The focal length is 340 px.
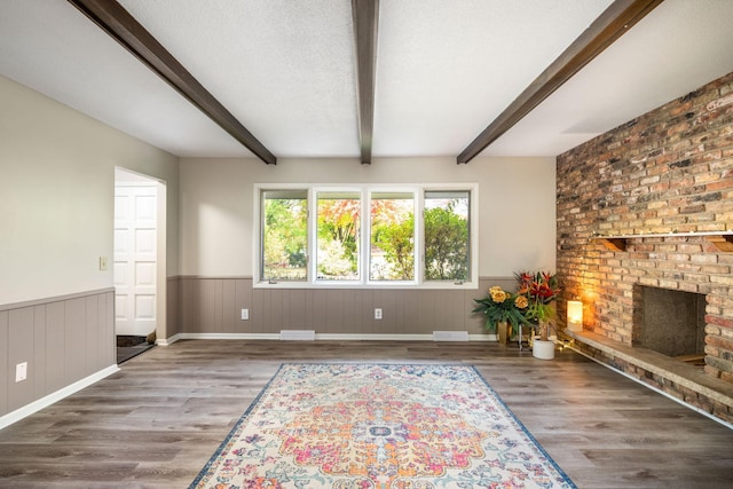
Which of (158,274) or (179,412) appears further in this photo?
(158,274)

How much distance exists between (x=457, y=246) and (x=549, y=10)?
10.7 ft

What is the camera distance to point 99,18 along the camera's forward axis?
1698 millimetres

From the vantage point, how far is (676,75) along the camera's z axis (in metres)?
2.35

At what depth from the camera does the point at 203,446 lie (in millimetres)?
2176

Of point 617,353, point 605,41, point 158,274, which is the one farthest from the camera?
point 158,274

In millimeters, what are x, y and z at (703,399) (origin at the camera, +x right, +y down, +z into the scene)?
(2585, 1185, 2576)

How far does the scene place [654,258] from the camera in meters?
3.00

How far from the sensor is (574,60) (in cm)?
203

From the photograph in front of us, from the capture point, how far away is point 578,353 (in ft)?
13.1

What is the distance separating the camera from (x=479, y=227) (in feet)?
15.0

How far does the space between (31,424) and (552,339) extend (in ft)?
16.9

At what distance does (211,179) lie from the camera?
15.2 ft

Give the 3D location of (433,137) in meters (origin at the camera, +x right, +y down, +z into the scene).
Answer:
(0.75, -1.19, 3.76)

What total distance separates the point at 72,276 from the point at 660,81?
5.03 metres

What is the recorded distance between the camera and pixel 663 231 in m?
2.87

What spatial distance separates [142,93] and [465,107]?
104 inches

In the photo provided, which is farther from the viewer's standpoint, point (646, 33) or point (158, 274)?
point (158, 274)

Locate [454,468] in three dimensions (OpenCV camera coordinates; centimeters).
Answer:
(51, 131, 196)

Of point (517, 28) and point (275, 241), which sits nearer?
point (517, 28)

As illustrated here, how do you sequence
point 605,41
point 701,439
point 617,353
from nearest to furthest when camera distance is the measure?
point 605,41, point 701,439, point 617,353

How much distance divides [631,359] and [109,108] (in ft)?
16.7

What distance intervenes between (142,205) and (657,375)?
6.10 metres
